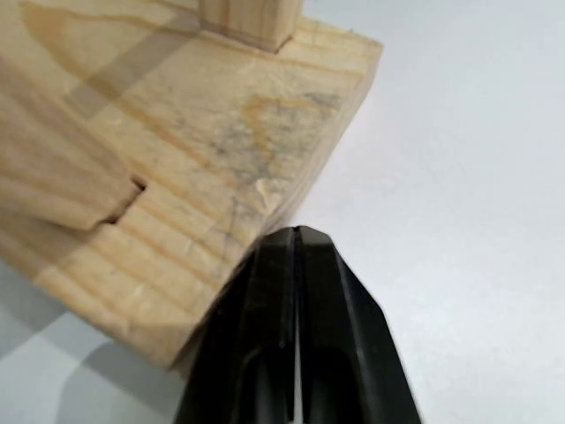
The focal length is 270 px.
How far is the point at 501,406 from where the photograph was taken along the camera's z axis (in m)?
0.080

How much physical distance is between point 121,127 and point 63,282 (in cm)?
5.1

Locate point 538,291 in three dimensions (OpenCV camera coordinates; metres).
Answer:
(0.093, 0.024, 0.098)

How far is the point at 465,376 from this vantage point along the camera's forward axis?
0.085m

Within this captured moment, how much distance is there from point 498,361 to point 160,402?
105 mm

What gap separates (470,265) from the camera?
0.102 m

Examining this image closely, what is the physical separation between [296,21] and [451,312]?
0.132 meters

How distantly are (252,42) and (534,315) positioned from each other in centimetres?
15.1

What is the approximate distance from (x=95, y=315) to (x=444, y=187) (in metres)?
0.133

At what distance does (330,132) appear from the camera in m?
0.103

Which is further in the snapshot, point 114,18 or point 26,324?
point 114,18

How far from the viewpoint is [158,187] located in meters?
0.082

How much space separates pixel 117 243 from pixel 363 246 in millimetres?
80

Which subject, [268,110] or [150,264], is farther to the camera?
[268,110]

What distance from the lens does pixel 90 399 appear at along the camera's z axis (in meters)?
0.077

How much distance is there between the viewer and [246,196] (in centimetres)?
8.3

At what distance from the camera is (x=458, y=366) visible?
0.086 meters

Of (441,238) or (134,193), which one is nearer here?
(134,193)

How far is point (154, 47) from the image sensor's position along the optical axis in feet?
0.364

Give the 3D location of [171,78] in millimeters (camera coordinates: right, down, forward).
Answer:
(-44, -57, 104)

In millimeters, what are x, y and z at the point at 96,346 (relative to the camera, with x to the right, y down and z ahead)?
(-58, 37, 82)
